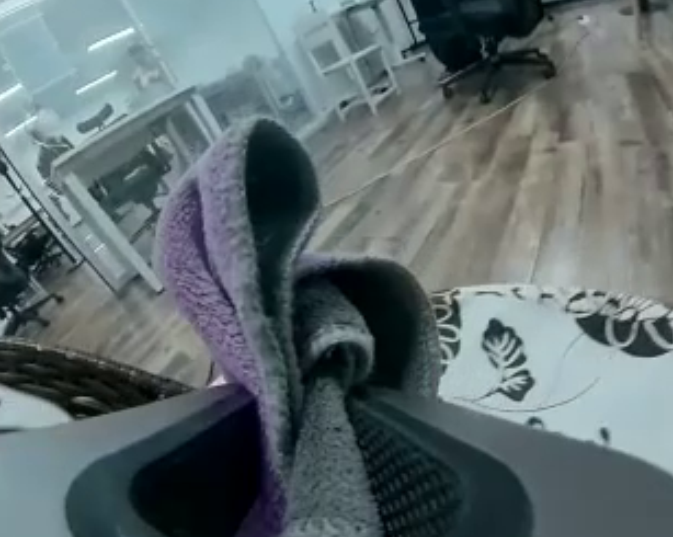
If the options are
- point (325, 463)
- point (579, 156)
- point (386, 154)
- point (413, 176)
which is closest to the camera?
point (325, 463)

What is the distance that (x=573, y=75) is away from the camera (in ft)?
4.261

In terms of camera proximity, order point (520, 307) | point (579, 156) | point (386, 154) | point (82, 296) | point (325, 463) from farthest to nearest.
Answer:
point (82, 296) > point (386, 154) > point (579, 156) > point (520, 307) > point (325, 463)

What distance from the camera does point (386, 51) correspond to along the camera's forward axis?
2.468 m

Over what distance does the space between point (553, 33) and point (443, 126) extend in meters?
1.667

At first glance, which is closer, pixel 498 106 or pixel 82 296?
pixel 498 106

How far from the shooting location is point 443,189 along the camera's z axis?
1.089 metres

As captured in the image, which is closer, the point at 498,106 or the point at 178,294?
the point at 178,294

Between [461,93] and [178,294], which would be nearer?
[178,294]

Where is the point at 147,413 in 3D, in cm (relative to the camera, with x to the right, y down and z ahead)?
(-4.6, 3.7, 7.3)

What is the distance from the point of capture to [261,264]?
9.1cm

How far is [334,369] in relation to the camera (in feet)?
0.329

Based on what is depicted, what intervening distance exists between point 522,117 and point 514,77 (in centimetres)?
60.2

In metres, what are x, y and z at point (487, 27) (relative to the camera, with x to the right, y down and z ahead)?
(0.786, -1.159, 1.322)

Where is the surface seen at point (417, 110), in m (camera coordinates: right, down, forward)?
(0.495, -0.913, 1.792)

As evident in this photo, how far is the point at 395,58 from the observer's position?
99.86 inches

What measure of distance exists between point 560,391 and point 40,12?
105.39 inches

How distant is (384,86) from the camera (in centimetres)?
230.8

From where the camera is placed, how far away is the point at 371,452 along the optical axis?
0.086 meters

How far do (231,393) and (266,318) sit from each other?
2.6 centimetres

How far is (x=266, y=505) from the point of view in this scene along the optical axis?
3.70 inches

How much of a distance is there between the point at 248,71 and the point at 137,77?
88.8 centimetres

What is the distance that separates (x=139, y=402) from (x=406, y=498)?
0.668 ft
